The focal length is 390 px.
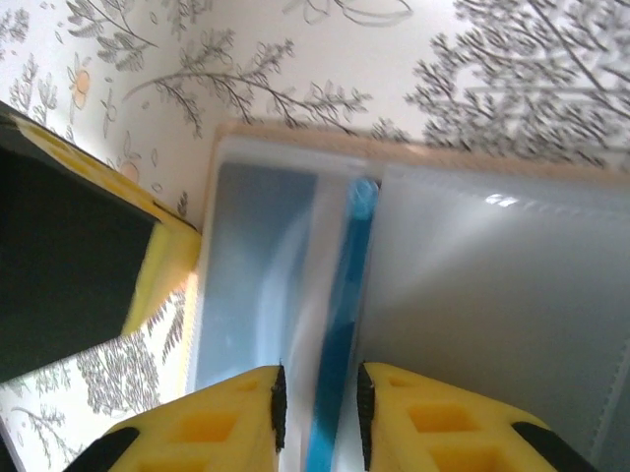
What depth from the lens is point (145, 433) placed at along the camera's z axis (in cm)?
6.1

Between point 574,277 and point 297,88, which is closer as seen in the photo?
point 574,277

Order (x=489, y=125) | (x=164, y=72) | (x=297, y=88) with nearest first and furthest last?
(x=489, y=125)
(x=297, y=88)
(x=164, y=72)

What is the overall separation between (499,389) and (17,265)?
0.360 feet

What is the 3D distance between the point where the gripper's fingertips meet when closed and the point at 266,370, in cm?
1.6

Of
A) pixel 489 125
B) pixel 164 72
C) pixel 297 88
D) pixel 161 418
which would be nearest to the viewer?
pixel 161 418

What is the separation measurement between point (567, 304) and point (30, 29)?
27.1 cm

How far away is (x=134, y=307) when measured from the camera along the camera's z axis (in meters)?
0.104

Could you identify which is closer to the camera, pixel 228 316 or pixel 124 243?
pixel 124 243

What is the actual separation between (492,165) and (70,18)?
0.205 m

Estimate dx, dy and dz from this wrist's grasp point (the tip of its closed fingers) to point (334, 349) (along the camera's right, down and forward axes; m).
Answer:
(0.003, -0.004, 0.014)

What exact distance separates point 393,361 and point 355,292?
2.1 cm

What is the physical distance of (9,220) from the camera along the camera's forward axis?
2.93 inches

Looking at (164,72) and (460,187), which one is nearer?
(460,187)

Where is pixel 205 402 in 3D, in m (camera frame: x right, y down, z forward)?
(-0.021, 0.031, 0.071)

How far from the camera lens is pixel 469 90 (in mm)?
91

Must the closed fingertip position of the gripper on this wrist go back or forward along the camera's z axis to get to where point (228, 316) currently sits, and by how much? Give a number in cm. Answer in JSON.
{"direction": "forward", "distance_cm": 3.6}

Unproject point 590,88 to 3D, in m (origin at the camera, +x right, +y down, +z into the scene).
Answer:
(0.057, -0.031, 0.079)

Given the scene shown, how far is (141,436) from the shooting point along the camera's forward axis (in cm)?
6.0

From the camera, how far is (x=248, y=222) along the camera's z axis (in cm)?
12.4

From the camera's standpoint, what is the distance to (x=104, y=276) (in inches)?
3.70

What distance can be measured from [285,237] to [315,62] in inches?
2.07

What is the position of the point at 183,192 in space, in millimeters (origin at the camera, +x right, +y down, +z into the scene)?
(-51, -16, 144)

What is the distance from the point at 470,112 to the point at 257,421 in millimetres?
81

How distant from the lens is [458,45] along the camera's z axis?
0.092 meters

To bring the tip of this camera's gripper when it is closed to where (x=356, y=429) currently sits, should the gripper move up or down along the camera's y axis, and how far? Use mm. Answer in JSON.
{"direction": "down", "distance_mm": 18}

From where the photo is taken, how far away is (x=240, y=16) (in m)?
0.127
